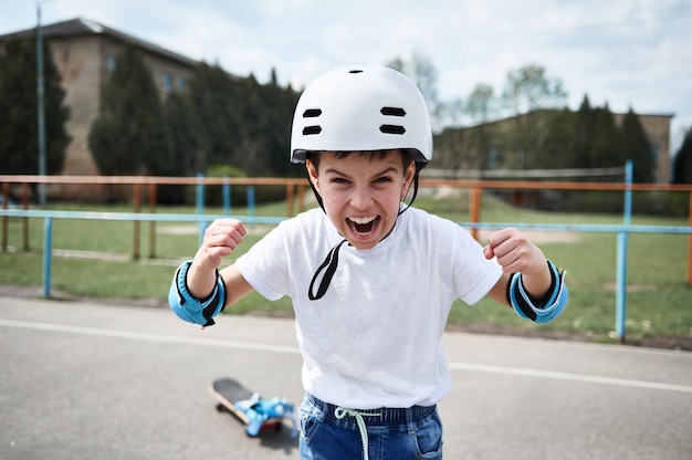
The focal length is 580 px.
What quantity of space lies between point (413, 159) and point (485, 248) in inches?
14.0

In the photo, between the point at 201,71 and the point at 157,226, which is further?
the point at 201,71

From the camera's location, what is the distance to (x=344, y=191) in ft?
5.13

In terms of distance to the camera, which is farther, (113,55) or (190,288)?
(113,55)

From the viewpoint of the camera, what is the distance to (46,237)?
747 centimetres

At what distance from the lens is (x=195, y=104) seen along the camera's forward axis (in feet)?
124

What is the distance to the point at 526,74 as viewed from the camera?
4219cm

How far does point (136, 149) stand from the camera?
32375mm

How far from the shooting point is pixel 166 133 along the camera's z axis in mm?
33250

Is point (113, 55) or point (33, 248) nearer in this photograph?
point (33, 248)

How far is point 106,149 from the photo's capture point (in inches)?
1276

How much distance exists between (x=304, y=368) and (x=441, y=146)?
1657 inches

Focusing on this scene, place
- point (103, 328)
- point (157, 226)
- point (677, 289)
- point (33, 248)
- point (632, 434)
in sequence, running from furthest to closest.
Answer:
point (157, 226) → point (33, 248) → point (677, 289) → point (103, 328) → point (632, 434)

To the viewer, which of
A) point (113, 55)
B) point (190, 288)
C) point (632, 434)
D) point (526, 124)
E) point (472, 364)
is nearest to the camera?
point (190, 288)

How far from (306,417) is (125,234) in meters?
15.5

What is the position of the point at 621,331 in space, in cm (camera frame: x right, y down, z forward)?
(266, 98, 557)

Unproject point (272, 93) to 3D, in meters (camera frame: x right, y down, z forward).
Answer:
(-5.57, -10.34, 43.72)

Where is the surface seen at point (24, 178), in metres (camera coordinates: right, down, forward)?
(-5.89, -0.94, 10.59)

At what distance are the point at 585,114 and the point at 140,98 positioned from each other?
30990 millimetres

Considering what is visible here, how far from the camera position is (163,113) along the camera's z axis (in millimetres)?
33312

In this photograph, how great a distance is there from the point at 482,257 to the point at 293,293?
1.87 ft

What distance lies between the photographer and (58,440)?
328 cm

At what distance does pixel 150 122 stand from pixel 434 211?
18.2m
